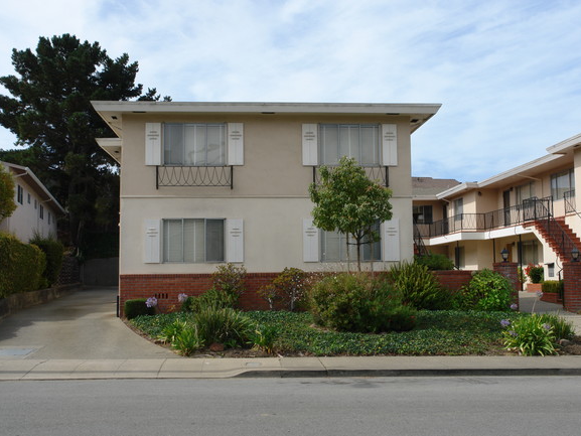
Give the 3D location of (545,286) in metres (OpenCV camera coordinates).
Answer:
(9.30, 2.50, 22.49)

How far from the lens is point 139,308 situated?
1694 centimetres

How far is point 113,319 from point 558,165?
19.4m

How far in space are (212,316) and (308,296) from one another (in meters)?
2.84

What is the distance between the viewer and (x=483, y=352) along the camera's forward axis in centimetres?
1315

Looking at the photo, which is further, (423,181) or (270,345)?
(423,181)

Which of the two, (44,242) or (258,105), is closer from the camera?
(258,105)

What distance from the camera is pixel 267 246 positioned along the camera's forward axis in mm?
18472

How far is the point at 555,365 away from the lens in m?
12.0

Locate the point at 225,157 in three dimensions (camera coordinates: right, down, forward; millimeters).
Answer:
(-1978, -1826, 18665)

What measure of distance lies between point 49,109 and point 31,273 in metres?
16.6

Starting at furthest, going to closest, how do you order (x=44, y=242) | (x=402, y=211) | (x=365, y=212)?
(x=44, y=242)
(x=402, y=211)
(x=365, y=212)

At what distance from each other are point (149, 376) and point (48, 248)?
14802 millimetres

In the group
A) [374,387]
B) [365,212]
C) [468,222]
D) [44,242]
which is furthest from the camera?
[468,222]

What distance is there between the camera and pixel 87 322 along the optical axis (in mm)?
16788

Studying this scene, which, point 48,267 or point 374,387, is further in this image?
point 48,267

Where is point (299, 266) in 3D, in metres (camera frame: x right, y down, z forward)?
(0.27, 1.44, 18.41)

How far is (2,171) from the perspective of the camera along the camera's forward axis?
21322mm

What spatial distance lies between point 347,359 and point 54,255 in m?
16.0

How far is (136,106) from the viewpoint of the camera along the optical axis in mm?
17987

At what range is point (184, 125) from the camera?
1865cm

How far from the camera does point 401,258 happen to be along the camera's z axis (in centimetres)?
1874

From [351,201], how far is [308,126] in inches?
153
